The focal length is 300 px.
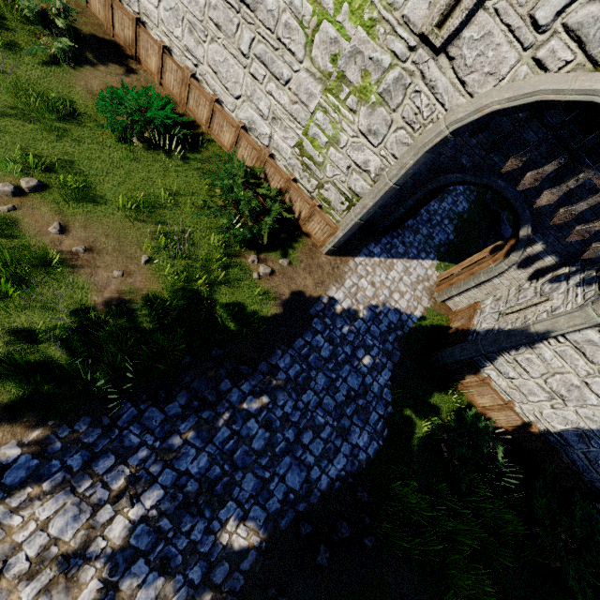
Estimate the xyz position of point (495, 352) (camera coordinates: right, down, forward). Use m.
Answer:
(5.27, 1.40, 8.09)

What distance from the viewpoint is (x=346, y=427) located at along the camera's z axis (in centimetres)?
739

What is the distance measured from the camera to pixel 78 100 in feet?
25.1

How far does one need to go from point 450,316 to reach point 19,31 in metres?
14.9

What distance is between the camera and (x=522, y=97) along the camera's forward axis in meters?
4.82

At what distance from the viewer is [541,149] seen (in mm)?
7148

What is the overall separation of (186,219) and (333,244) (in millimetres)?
4102

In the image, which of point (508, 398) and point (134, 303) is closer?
point (134, 303)

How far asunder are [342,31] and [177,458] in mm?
8808

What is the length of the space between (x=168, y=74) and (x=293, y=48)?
440 centimetres

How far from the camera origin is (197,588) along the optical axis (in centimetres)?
502

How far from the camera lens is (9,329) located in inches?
207

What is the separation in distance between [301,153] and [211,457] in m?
7.49

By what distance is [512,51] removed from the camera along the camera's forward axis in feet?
15.6

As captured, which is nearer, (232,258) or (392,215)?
(232,258)

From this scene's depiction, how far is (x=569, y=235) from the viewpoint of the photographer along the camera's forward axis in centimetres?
625

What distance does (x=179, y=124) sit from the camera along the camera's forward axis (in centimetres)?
829

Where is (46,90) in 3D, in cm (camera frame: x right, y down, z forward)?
(-623, -515, 737)

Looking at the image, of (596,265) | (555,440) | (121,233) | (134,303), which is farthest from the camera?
(555,440)

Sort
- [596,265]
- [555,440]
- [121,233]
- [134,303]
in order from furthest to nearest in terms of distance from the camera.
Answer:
[555,440]
[596,265]
[121,233]
[134,303]

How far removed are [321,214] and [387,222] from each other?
2946 mm

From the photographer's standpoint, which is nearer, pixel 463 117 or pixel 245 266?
pixel 463 117

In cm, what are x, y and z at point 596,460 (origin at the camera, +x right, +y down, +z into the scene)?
(841, 456, 850)
